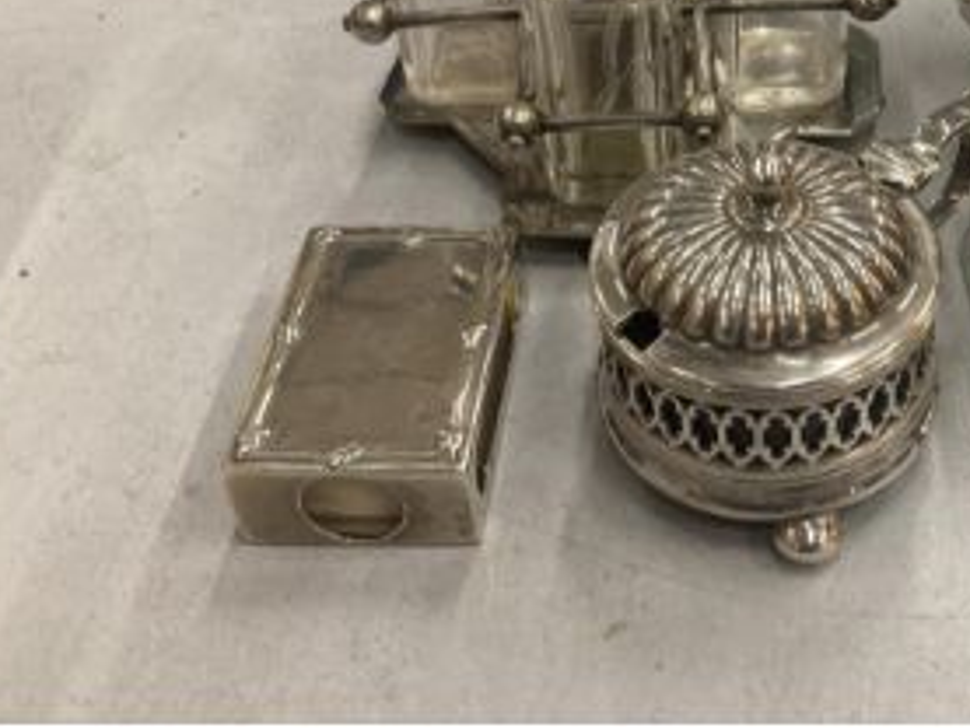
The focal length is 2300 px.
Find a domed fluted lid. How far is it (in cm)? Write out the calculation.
Position in the image: (765, 246)
Edge pixels: (618, 243), (912, 250)
Size in the image = √((912 - 618)² + (250 - 243)²) = 294 px
Physical size ≈ 4.8 cm
Depth = focal length · physical size / size in the image = 2300 · 4.8 / 294 = 37.6 cm
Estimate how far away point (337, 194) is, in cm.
46.5
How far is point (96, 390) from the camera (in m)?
0.422
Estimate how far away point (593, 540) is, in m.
0.397
